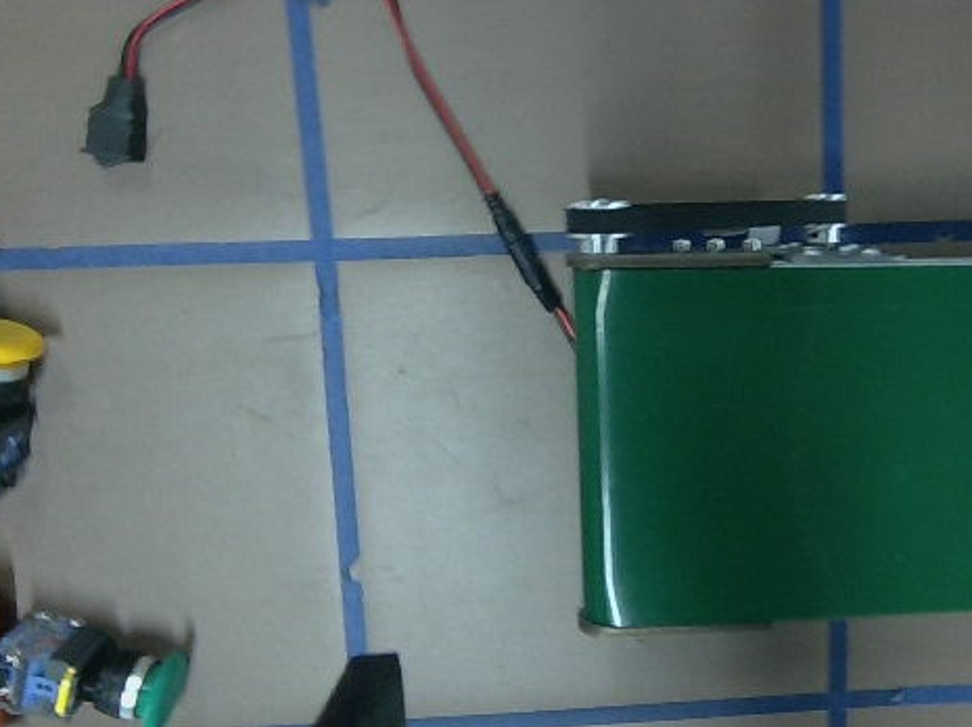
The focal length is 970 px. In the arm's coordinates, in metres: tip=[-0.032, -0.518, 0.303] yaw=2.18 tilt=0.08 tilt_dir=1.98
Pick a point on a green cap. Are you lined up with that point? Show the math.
Green cap: pixel (166, 677)
Spot straight below the gripper: (607, 391)
Gap right in the picture ≈ -0.206 m
Gap up in the picture ≈ -0.140 m
Picture right, in the arm's axes = (cos(yaw), sin(yaw)) = (cos(2.18), sin(2.18)) = (-0.572, 0.820)
Picture up, in the arm's axes = (-sin(yaw), cos(yaw)) = (-0.820, -0.572)
Move = gap right * picture right + gap up * picture up = -0.206 * (-0.572, 0.820) + (-0.140) * (-0.820, -0.572) = (0.233, -0.089) m
New position = tip + move = (-0.032, -0.518) + (0.233, -0.089) = (0.201, -0.607) m
Distance to move = sqrt(0.233^2 + (-0.089)^2) = 0.249 m
Lined up (within 0.02 m)? 0.249 >= 0.02, so no
